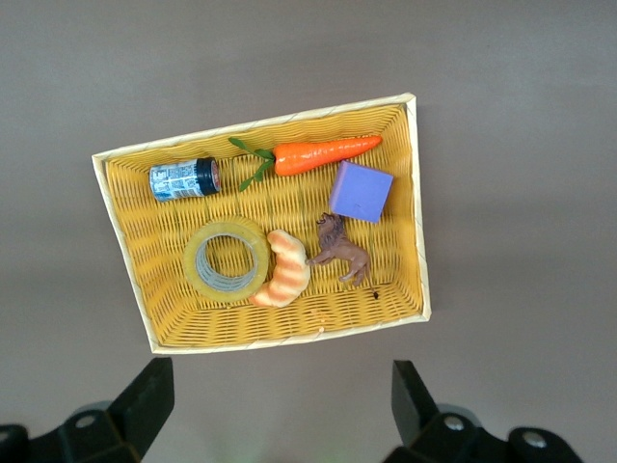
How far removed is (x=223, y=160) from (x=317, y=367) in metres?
0.349

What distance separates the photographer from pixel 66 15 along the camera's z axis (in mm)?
465

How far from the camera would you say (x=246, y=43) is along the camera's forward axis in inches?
18.60

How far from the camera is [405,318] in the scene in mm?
494

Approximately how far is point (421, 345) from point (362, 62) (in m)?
0.421

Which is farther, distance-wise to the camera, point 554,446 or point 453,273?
point 453,273

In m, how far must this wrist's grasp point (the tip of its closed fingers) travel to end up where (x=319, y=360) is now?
0.447

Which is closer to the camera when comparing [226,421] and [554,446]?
[554,446]

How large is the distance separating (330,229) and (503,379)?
15.04 inches

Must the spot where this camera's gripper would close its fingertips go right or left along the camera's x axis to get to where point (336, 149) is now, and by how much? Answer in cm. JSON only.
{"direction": "right", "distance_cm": 4.4}

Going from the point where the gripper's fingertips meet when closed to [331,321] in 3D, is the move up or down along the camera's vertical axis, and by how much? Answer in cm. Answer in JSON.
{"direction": "down", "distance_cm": 6.2}

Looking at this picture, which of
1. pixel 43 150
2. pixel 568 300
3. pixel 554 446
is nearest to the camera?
pixel 554 446

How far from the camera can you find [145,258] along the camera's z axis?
510mm

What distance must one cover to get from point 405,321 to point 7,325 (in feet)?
1.975

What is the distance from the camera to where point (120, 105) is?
0.492 metres

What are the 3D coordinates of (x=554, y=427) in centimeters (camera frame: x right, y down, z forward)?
(40.6, 32.4, 61.5)

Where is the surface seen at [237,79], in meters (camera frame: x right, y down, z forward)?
(-0.095, -0.199, 0.483)

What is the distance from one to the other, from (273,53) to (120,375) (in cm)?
54.1

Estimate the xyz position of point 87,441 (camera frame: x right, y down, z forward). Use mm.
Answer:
(-59, 55, 97)

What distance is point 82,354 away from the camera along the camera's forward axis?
1.923 ft

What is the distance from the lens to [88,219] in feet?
1.741

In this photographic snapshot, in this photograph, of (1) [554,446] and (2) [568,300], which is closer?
(1) [554,446]

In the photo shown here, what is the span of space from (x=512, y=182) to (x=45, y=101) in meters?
0.640

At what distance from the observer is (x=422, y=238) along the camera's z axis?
1.527 feet

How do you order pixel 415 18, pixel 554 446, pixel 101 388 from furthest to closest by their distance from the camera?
pixel 101 388 > pixel 415 18 > pixel 554 446

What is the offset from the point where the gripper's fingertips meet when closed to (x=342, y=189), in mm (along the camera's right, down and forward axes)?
(50, -113, 293)

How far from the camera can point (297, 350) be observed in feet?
1.915
